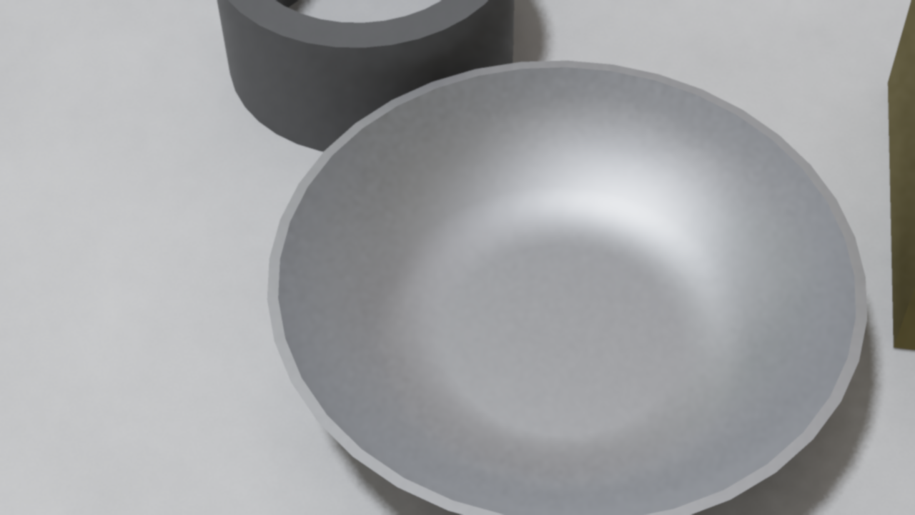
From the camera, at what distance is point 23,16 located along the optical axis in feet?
1.79

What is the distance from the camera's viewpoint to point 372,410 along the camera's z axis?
420mm

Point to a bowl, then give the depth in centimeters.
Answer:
(567, 293), 45.8 centimeters

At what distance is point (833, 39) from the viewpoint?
0.53m

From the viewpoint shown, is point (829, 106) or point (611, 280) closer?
point (611, 280)

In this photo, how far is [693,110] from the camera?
467mm

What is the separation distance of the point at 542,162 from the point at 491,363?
0.237 ft

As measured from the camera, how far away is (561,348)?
1.462ft

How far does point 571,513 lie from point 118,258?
16.9 centimetres

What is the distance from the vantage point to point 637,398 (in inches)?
17.11

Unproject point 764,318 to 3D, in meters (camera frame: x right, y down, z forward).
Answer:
(0.088, 0.018, 0.442)

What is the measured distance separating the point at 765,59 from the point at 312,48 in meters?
0.16

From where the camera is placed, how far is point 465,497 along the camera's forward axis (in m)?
0.40

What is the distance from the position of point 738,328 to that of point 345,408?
0.386ft

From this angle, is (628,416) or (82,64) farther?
(82,64)

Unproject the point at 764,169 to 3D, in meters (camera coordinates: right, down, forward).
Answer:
(0.091, -0.026, 0.456)

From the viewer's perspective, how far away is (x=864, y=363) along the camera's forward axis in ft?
1.46

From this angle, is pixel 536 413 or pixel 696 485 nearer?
pixel 696 485
